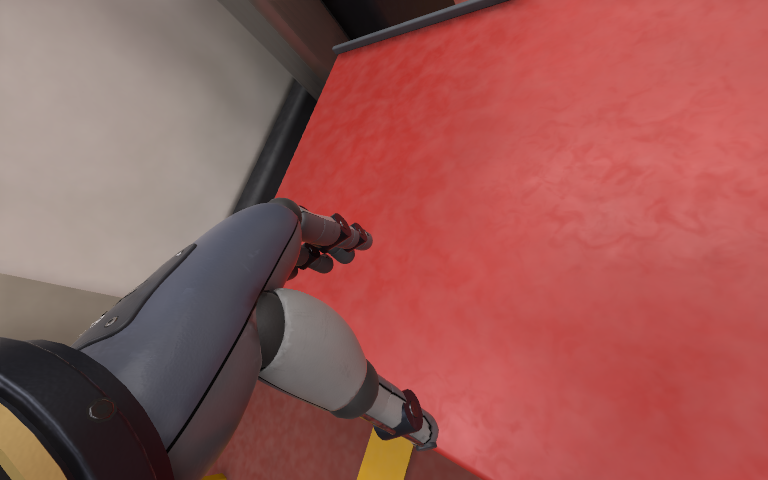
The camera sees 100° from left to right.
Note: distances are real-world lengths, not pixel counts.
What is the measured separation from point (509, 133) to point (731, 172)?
29.7cm

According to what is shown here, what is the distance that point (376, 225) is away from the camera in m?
0.683

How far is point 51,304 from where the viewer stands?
2308 mm

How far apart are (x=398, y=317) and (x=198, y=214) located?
1.141 meters

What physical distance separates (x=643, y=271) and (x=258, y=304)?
482 millimetres

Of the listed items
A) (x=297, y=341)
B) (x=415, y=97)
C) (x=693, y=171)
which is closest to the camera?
(x=297, y=341)

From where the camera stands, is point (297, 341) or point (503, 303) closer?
point (297, 341)

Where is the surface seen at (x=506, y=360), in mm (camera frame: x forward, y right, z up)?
(456, 172, -169)

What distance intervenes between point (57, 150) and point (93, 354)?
1371 millimetres

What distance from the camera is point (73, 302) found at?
7.869ft

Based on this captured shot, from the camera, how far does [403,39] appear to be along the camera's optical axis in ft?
2.898

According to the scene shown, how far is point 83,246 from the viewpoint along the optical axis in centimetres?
108.5

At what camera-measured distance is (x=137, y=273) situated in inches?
47.78

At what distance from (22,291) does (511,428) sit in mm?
3145

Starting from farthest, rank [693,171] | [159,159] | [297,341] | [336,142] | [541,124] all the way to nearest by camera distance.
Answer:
[159,159], [336,142], [541,124], [693,171], [297,341]

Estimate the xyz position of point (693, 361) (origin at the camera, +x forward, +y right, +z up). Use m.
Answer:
(0.356, 0.339, -0.133)

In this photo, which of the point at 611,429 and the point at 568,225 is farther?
the point at 568,225

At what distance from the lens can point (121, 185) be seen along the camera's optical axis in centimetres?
114.3

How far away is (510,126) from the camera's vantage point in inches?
23.44

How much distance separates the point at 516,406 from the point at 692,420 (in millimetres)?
175

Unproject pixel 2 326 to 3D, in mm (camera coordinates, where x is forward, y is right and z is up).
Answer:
(2140, -2510, -569)

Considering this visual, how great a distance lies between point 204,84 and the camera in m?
1.307
